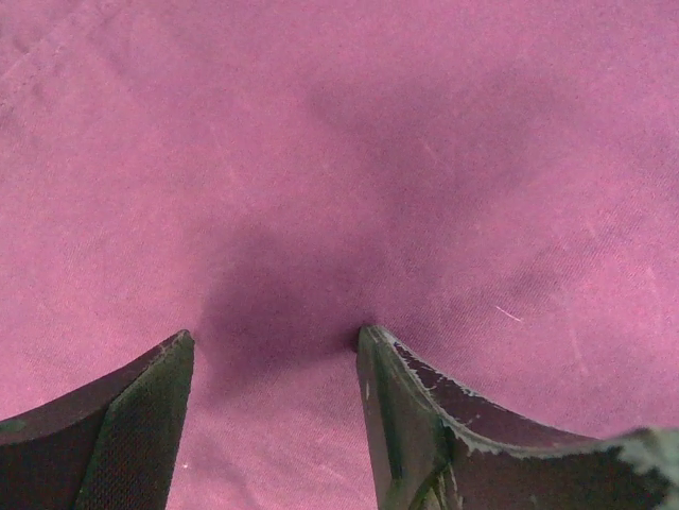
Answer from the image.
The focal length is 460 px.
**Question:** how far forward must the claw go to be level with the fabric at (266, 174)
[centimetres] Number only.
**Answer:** 3.8

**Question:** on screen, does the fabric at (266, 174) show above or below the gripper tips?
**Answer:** above

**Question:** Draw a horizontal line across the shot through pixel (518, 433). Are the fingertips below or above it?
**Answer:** above

